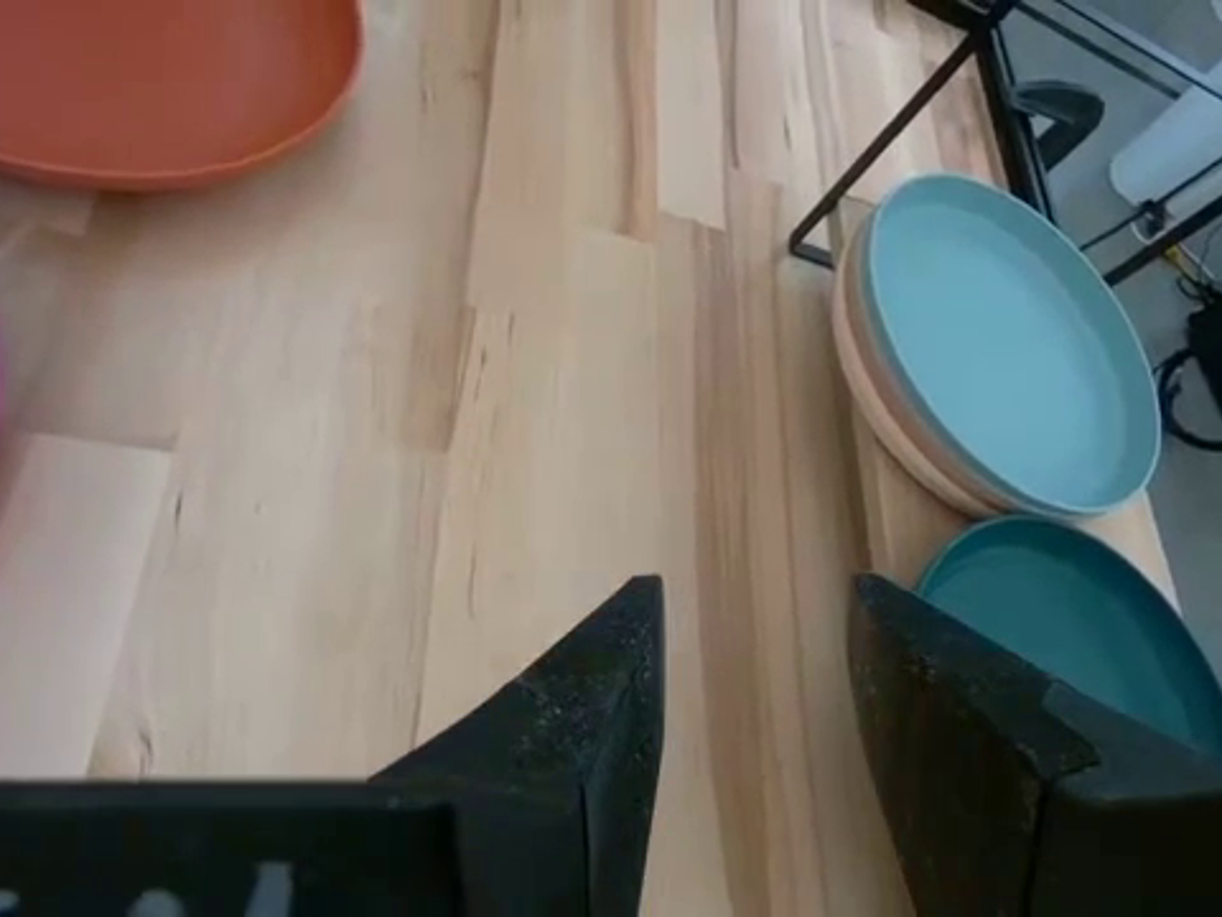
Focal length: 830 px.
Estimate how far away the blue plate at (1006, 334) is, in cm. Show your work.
Actual size ≈ 19.2 cm
Edges: (889, 194), (1129, 494)
Apparent size = √((1129 - 889)² + (494 - 194)²) = 384 px
Distance from the camera = focal length · actual size / apparent size = 830 · 19.2 / 384 = 41.5 cm
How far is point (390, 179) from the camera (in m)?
0.373
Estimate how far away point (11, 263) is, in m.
0.287
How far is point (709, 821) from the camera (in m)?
0.329
